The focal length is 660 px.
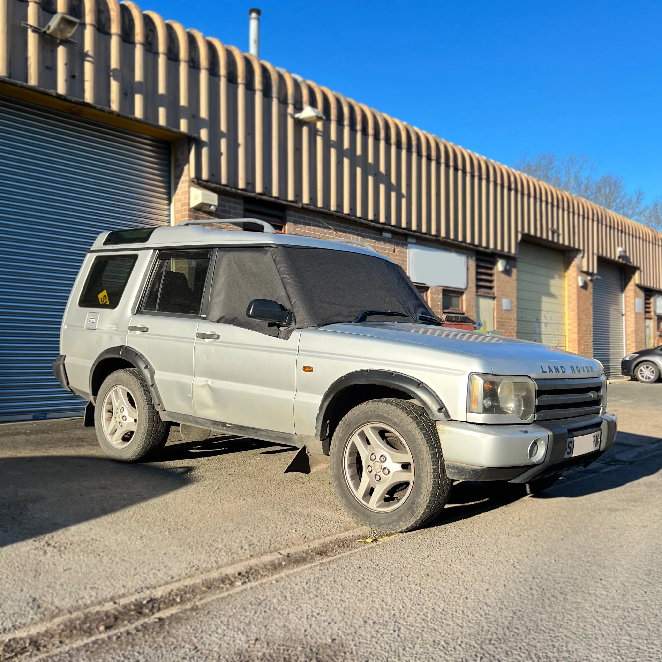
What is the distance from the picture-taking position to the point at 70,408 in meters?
9.38

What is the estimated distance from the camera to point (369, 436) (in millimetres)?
4371

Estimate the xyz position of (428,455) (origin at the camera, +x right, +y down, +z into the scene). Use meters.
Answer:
(0.61, 0.78, 4.08)

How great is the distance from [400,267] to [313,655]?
414 centimetres

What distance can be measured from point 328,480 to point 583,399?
225 cm

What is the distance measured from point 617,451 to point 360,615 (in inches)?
224

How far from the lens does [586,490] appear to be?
5812 mm

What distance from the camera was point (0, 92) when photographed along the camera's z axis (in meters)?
8.47

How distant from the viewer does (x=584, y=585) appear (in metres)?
3.53

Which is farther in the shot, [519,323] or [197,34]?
[519,323]

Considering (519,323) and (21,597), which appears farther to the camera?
(519,323)

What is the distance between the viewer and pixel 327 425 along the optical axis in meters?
4.65

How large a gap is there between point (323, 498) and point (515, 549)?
159cm

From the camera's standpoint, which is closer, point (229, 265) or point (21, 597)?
point (21, 597)

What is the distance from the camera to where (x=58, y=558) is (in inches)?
144

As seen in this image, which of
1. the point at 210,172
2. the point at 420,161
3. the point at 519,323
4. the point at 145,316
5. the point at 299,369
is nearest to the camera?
the point at 299,369

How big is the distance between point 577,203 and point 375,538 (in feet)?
59.9

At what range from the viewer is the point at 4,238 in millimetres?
8656

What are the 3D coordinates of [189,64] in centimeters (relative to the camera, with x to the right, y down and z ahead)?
(-215, -404, 998)

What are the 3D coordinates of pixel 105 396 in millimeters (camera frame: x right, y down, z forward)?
(-2094, 607, 6102)

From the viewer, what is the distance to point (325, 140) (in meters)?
12.3

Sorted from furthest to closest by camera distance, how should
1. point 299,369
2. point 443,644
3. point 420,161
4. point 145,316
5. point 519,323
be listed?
point 519,323, point 420,161, point 145,316, point 299,369, point 443,644

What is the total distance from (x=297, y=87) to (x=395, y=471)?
9238 millimetres
